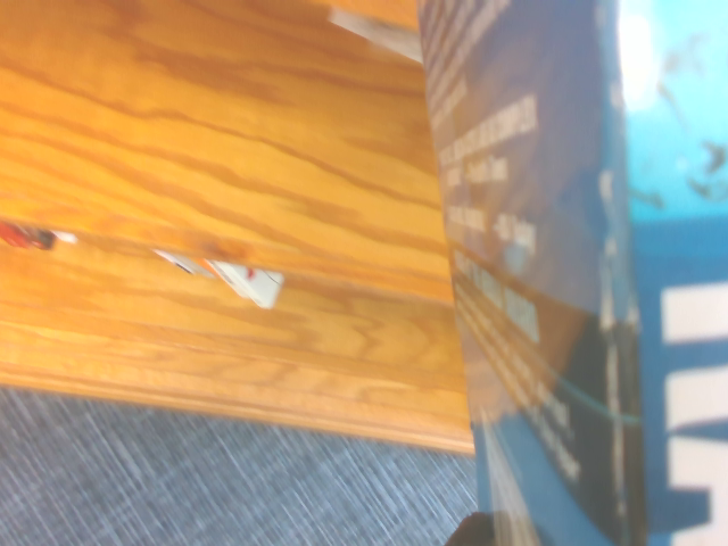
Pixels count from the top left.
1. Need to know the nearer one: point (173, 381) or point (307, 30).
point (307, 30)
